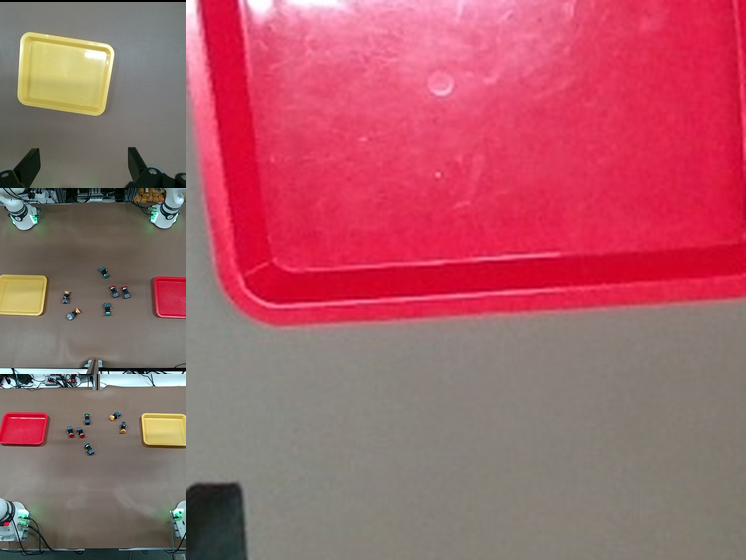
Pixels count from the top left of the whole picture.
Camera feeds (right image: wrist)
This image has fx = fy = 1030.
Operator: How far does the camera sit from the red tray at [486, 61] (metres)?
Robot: 0.587 m
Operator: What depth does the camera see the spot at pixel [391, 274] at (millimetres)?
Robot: 625 mm
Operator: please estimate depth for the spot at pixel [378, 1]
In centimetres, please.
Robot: 58.9 cm
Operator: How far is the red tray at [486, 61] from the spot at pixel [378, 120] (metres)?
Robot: 0.073 m
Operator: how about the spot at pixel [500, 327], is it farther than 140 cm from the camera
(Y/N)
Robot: N
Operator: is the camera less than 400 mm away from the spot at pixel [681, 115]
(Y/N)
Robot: N
